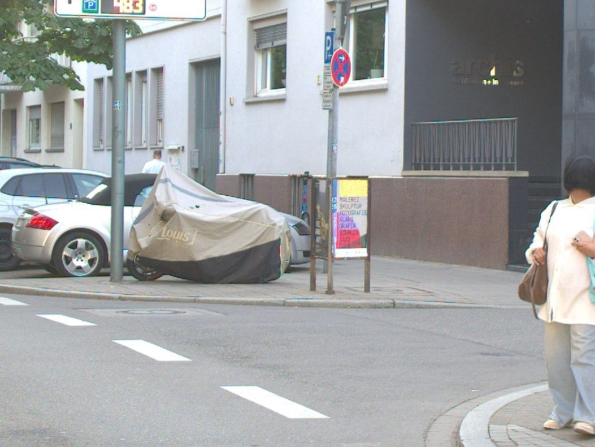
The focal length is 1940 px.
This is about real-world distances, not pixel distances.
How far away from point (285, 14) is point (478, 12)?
6606mm

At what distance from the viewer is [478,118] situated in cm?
2850

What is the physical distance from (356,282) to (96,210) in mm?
3658

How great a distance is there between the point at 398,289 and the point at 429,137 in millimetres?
6663

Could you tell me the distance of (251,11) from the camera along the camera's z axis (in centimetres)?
3621

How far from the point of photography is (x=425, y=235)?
28.1 meters

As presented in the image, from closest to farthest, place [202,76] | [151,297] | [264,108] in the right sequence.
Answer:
1. [151,297]
2. [264,108]
3. [202,76]

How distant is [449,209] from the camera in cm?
2702

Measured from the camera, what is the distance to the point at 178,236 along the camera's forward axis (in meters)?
22.6

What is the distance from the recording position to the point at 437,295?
2129 cm

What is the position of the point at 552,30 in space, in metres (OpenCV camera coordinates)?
(3.80, -2.84, 28.79)

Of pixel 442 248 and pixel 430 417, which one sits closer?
pixel 430 417

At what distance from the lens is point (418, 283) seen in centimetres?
2325

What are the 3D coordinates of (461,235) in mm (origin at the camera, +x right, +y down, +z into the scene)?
(2258, 157, 26663)

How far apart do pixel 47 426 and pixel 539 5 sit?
1915 cm

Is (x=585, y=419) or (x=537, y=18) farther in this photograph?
(x=537, y=18)

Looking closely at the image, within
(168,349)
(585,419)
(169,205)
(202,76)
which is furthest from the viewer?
(202,76)

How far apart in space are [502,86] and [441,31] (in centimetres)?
125

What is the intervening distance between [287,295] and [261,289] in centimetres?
84

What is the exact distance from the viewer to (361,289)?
21892 millimetres

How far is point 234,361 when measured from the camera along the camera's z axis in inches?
559

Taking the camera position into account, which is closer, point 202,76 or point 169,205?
point 169,205

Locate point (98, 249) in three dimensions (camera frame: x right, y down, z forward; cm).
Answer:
(-254, 32, 2461)
